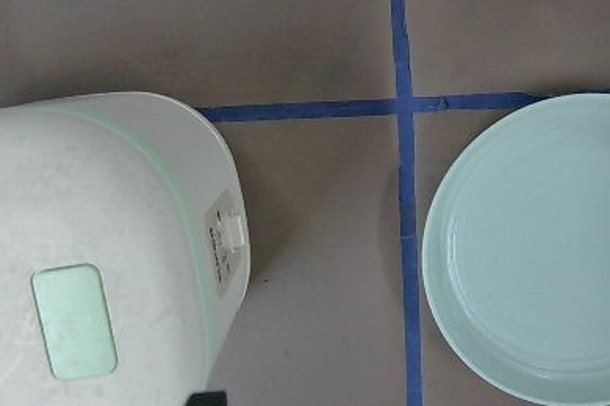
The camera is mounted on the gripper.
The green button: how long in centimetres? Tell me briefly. close to 4 cm
